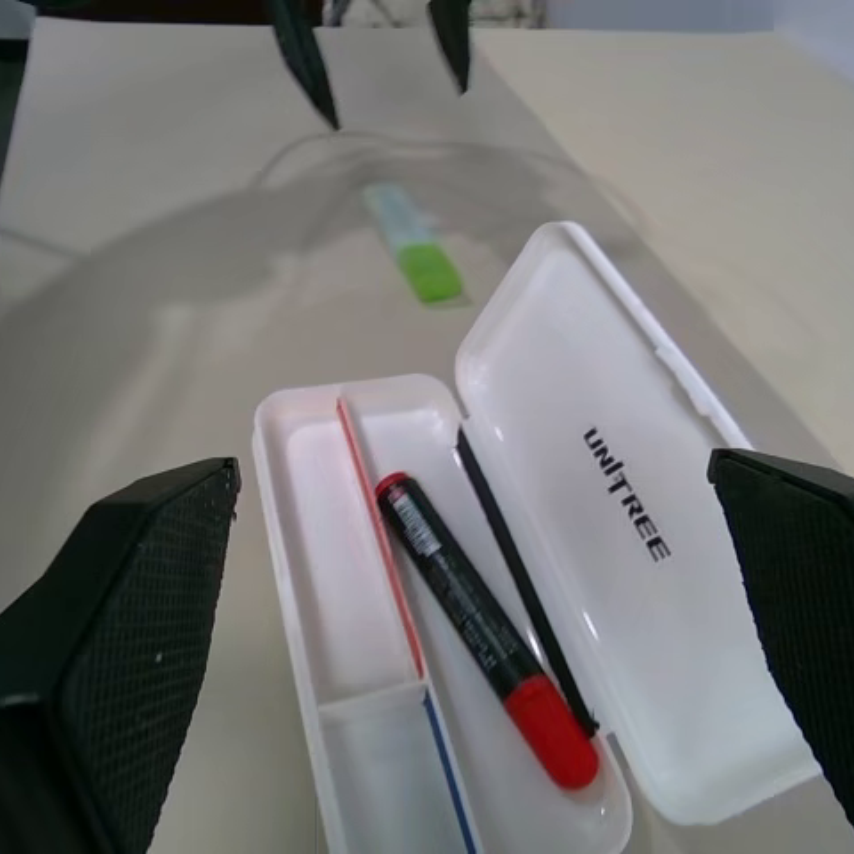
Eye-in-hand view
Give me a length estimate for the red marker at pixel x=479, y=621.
approximately 12 centimetres
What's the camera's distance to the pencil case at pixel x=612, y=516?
approximately 23 centimetres
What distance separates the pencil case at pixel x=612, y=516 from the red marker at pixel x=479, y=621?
approximately 6 centimetres
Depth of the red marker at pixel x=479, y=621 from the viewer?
approximately 23 centimetres
